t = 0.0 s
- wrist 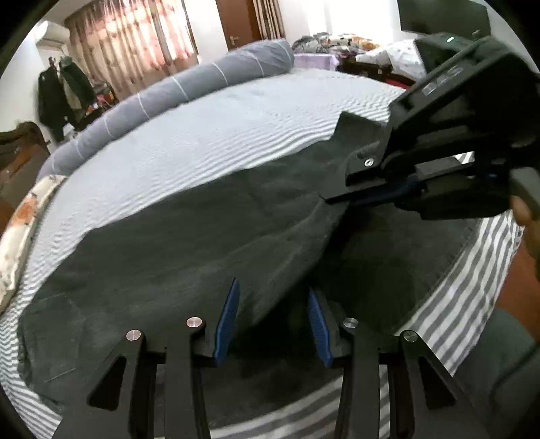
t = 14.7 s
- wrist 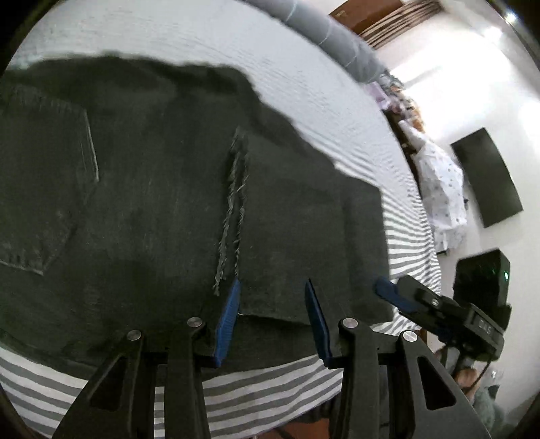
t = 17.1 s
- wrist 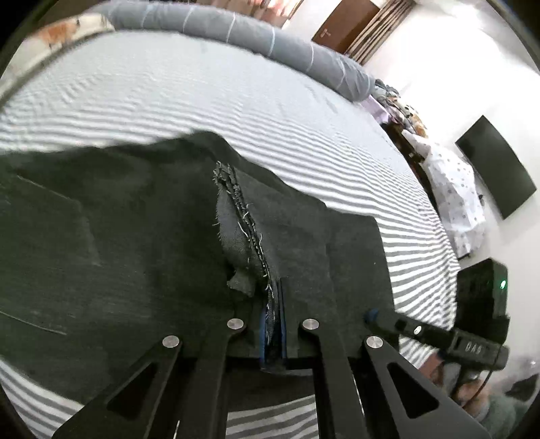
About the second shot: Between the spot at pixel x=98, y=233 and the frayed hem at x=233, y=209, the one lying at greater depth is the frayed hem at x=233, y=209.
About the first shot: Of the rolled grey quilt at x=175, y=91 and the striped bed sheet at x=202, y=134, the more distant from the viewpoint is the rolled grey quilt.
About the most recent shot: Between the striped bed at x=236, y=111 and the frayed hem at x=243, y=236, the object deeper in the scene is the striped bed.
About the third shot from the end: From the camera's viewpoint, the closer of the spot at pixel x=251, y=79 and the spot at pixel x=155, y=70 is the spot at pixel x=251, y=79.
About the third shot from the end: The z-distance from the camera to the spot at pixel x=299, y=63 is 1.979 m.
